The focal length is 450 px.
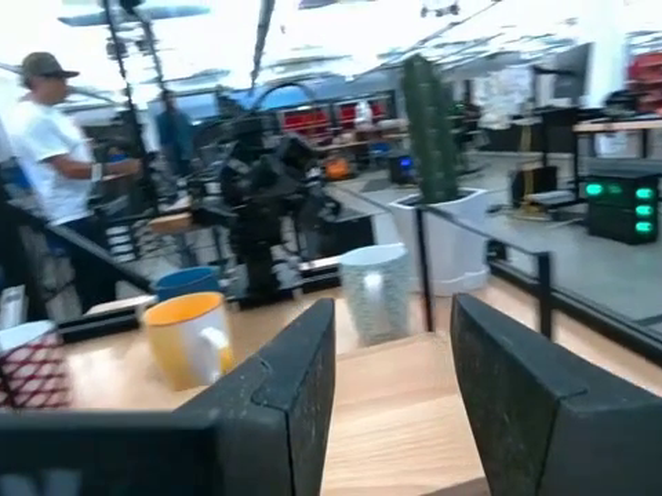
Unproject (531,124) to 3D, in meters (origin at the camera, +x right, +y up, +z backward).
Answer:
(2.227, 1.370, -4.848)

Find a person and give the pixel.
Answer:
[51,152]

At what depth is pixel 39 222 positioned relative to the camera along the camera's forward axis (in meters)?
0.771

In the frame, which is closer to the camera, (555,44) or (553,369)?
(553,369)

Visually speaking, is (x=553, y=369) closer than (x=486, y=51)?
Yes

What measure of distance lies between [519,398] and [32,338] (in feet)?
1.836

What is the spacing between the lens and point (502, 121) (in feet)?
16.353

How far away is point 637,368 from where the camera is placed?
1.338ft

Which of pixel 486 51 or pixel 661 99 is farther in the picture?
pixel 486 51

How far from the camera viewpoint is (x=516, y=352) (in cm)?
7.3

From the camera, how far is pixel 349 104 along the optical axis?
517.5 centimetres

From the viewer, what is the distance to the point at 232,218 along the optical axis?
30.21 inches

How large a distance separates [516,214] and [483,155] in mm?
806

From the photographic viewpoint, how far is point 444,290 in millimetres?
700

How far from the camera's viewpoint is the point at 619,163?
413.2 centimetres

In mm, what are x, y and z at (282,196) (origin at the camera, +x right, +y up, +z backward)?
(-69, 73, -638)

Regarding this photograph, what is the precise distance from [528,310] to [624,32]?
4889mm

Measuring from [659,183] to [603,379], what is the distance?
14.357ft
